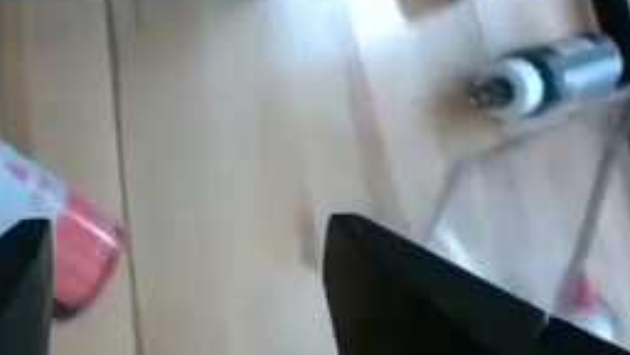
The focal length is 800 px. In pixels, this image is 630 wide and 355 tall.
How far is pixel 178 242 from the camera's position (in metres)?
0.271

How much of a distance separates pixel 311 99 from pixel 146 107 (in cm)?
8.4

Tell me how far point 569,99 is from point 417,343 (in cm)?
36.7

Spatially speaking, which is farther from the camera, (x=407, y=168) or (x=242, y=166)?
(x=407, y=168)

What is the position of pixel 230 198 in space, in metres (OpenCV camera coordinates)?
(-0.031, 0.007, 0.293)

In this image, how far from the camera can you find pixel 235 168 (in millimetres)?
298

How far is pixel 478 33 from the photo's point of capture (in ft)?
1.453

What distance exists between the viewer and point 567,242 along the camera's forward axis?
0.448 metres

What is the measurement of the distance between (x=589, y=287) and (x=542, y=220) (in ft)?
0.122

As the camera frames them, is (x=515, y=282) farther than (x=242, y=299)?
Yes

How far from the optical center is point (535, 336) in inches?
3.07

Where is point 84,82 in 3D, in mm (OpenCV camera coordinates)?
(-77, -32, 260)

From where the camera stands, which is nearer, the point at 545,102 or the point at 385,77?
the point at 385,77

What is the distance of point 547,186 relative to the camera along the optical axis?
0.447 m

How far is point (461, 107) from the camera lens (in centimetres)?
41.3

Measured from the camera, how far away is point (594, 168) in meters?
0.487

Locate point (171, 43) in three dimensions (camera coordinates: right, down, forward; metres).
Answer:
(-0.053, -0.050, 0.292)

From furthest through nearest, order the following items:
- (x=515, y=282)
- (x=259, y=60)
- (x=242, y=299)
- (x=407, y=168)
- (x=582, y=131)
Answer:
(x=582, y=131) > (x=515, y=282) > (x=407, y=168) > (x=259, y=60) > (x=242, y=299)

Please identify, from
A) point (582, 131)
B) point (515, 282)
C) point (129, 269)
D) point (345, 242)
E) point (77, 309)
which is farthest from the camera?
point (582, 131)

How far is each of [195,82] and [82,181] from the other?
65 mm

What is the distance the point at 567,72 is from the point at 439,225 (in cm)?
11.0

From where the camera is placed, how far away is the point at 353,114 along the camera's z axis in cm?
35.5

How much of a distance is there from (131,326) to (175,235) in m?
0.036
